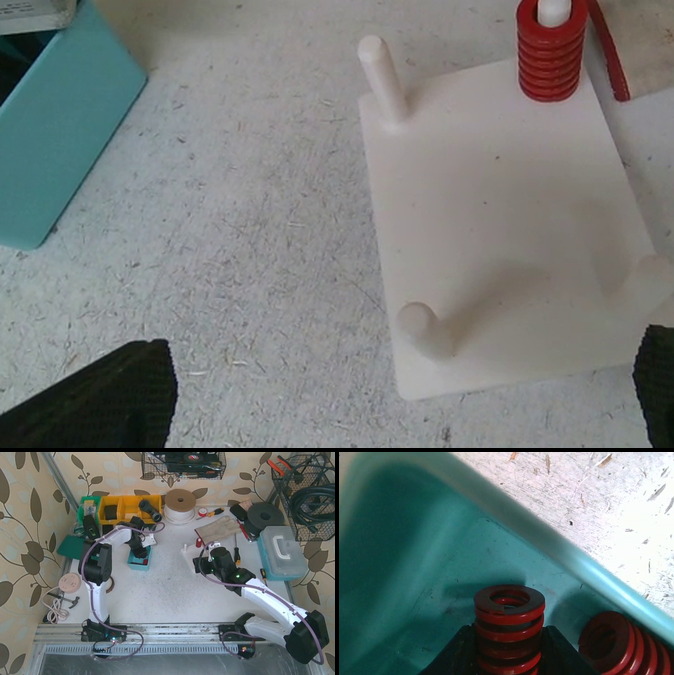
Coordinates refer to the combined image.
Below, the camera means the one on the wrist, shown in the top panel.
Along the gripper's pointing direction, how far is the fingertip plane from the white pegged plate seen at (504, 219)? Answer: 146 millimeters ahead.
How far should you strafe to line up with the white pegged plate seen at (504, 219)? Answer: My estimate is 50 millimeters to the right.
